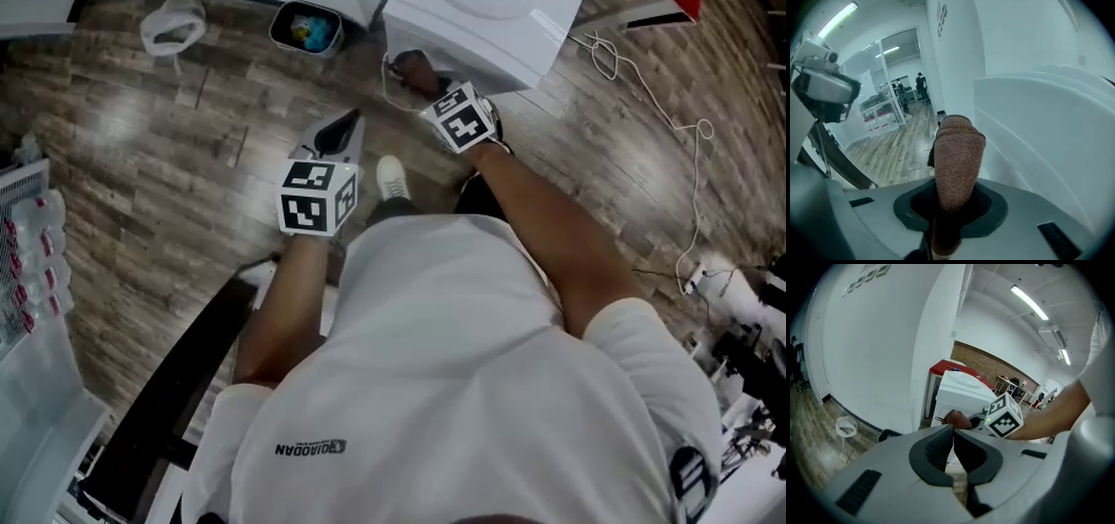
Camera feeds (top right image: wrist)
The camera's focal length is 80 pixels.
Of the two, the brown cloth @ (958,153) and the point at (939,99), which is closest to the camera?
The brown cloth @ (958,153).
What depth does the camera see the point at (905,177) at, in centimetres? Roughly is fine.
About 84 cm.
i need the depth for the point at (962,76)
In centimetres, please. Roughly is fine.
About 49 cm.
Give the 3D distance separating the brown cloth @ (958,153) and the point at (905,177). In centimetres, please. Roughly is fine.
About 111 cm.
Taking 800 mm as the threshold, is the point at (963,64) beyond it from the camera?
No.
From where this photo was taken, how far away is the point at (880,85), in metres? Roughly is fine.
About 1.64 m.
